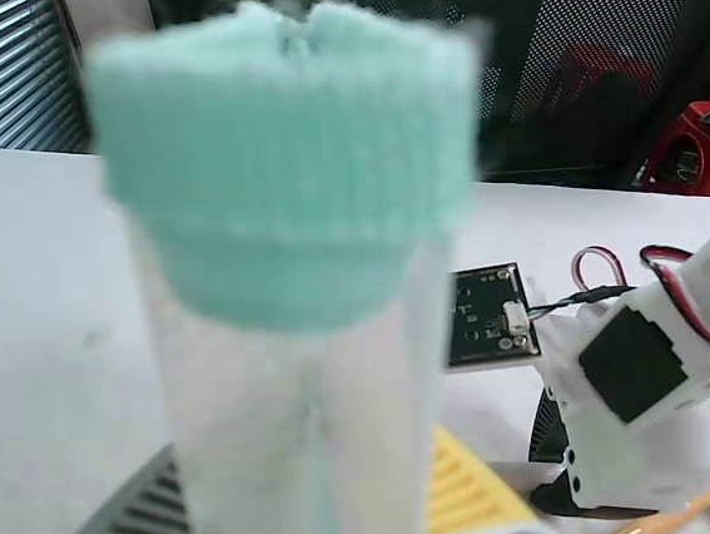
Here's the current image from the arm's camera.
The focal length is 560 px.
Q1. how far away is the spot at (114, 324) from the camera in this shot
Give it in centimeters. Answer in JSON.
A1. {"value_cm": 33.0}

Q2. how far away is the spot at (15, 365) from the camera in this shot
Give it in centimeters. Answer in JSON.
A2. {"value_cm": 30.3}

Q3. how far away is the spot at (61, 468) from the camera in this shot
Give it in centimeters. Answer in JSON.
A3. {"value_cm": 25.9}

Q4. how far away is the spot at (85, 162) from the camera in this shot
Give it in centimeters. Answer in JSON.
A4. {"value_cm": 47.2}

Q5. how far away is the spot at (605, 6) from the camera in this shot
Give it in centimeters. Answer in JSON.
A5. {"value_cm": 51.7}

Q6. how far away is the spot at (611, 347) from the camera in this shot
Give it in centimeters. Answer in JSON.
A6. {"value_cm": 19.3}

